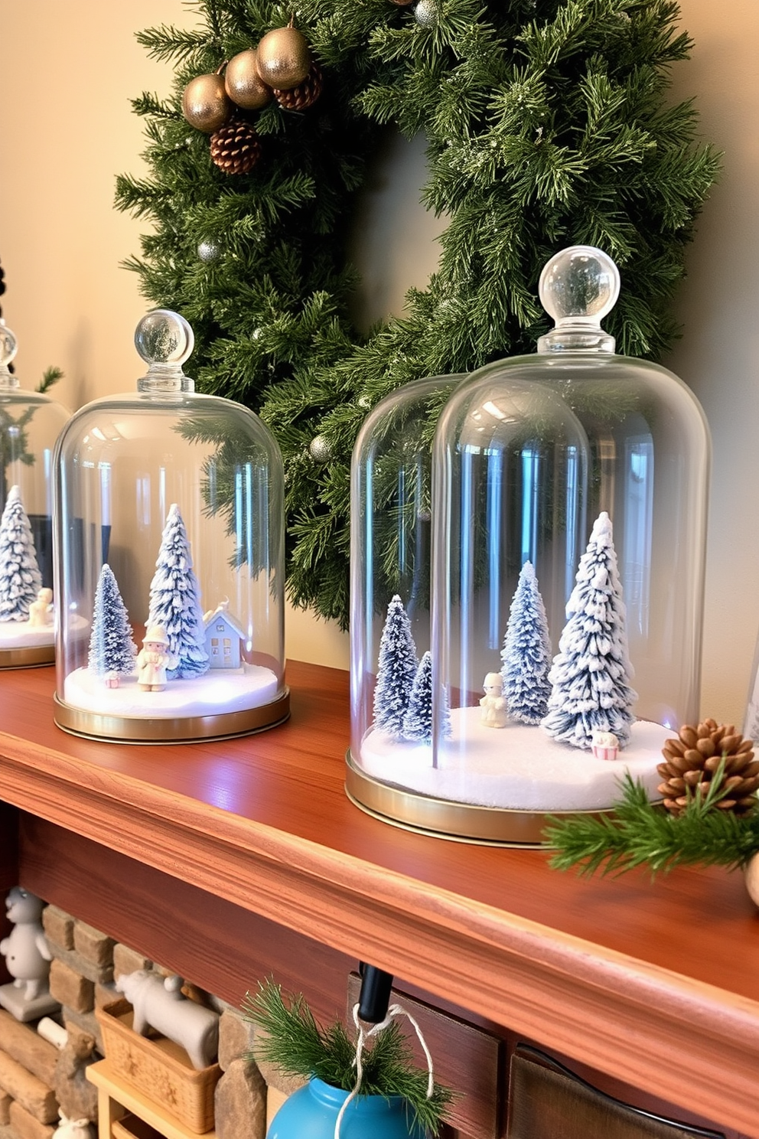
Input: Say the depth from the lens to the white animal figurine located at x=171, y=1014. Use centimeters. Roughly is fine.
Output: Maybe 109 cm.
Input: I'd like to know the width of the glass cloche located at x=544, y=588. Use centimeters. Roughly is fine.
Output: Just about 19 cm.
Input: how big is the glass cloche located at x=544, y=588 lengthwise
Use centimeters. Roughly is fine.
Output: It measures roughly 31 cm.
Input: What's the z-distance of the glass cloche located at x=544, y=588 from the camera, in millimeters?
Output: Its depth is about 766 mm.
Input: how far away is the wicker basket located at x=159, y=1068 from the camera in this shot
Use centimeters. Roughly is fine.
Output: 108 cm or so.
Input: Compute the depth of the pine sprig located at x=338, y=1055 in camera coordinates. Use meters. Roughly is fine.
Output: About 0.80 m.
